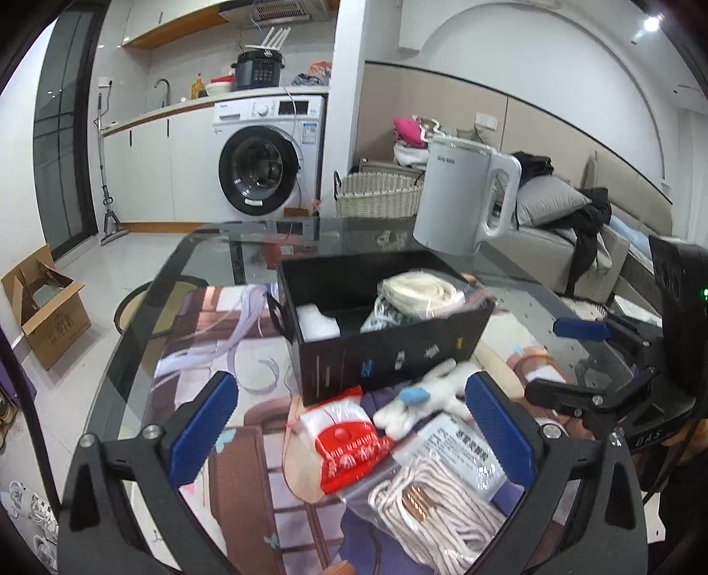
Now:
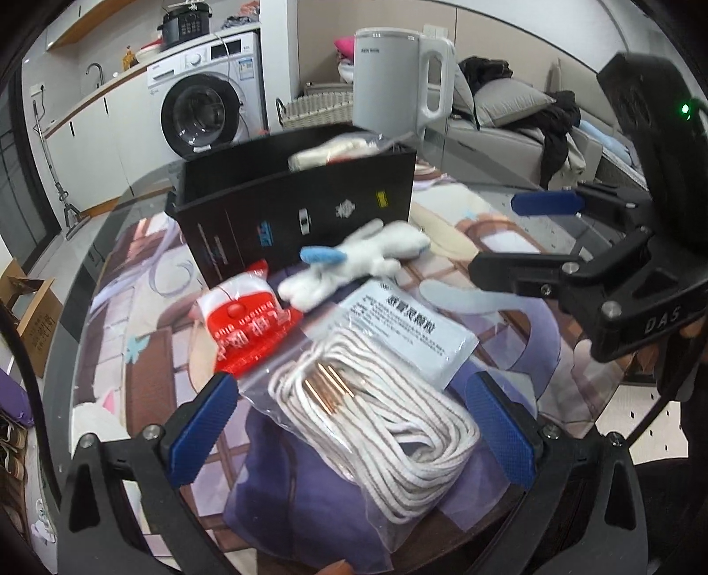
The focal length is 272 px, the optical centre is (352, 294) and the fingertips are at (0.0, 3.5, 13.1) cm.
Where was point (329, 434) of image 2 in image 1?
[418, 534]
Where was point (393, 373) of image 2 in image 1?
[463, 494]
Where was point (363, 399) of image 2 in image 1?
[441, 511]
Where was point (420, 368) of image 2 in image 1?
[476, 488]
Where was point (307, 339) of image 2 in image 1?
[397, 463]
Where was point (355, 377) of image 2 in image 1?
[435, 495]
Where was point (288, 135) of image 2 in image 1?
[379, 253]
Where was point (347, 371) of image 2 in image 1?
[429, 491]
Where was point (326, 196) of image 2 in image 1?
[420, 341]
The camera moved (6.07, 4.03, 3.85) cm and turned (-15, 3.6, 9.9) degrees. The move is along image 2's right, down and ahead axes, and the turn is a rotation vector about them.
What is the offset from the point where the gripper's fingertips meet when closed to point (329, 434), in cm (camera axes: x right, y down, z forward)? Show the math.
Same point in image 1: (418, 534)
Lens distortion: too large to triangulate
Depth ≈ 10.2 cm
Right of the camera ≈ -1.0 cm
Down from the camera ≈ 5.8 cm
Offset = (right, down, depth) - fingertips = (-1.0, 5.8, 10.2) - (0.0, 3.5, 13.1) = (-1.0, 2.3, -2.9) cm
Would closing now pinch that exact spot? maybe
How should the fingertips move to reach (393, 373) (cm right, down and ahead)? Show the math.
Same point in image 1: (463, 494)
Lens distortion: too large to triangulate
Depth ≈ 12.5 cm
Right of the camera ≈ 1.9 cm
Down from the camera ≈ 3.8 cm
Offset = (right, down, depth) - fingertips = (1.9, 3.8, 12.5) - (0.0, 3.5, 13.1) = (1.9, 0.3, -0.6) cm
Would closing now pinch that exact spot? yes
